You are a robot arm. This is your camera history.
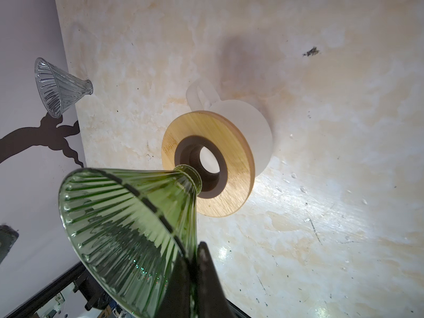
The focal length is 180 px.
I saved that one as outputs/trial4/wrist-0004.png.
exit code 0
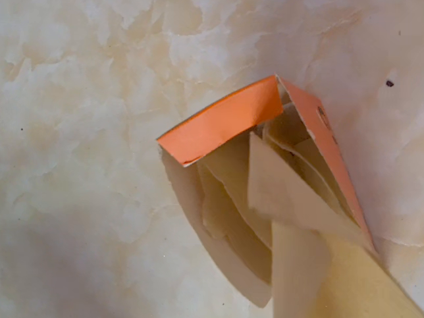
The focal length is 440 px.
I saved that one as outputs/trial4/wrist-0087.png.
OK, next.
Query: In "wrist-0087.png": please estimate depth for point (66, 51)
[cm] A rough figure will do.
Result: 33 cm.
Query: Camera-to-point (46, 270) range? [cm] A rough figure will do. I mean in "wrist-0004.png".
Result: 57 cm.
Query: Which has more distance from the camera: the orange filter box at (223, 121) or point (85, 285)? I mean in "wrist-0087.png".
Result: Point (85, 285).
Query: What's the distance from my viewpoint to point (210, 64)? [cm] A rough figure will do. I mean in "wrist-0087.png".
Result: 29 cm.
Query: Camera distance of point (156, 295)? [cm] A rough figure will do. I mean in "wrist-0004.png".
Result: 11 cm.
